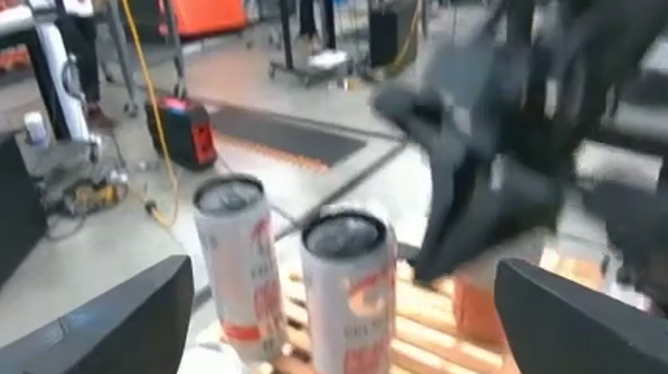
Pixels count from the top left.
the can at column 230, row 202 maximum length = 6.2 in
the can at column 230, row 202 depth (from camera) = 14.5 in
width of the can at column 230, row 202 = 2.0 in
